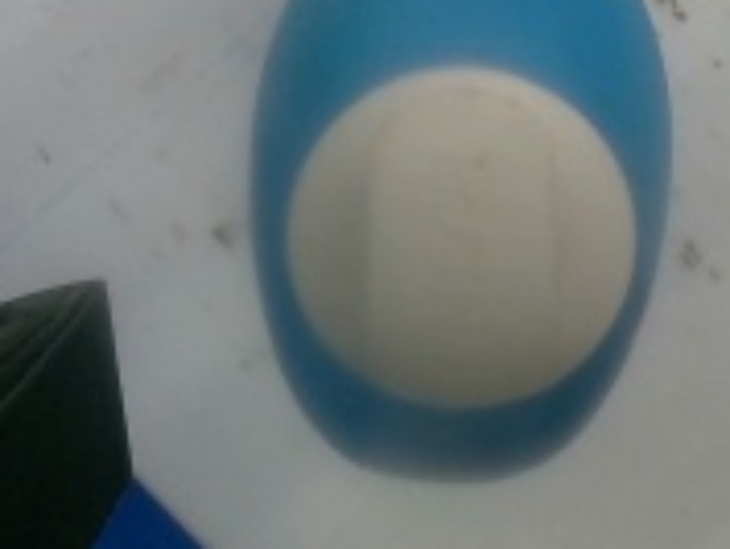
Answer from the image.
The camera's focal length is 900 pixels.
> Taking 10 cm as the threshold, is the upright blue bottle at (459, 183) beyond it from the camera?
no
